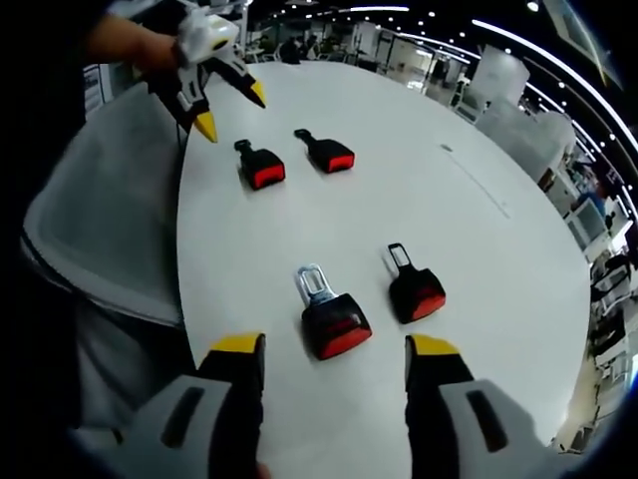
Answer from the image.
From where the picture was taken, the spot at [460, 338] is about 18.3 centimeters away.
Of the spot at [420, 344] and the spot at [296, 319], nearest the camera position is the spot at [420, 344].
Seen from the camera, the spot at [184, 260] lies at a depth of 19.7 centimeters.
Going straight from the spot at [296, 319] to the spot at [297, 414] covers 8.8 centimeters.
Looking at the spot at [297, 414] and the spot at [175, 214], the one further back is the spot at [175, 214].
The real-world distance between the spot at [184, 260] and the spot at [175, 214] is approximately 10.8 centimeters.
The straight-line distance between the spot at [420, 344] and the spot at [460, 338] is 15.0 centimeters.
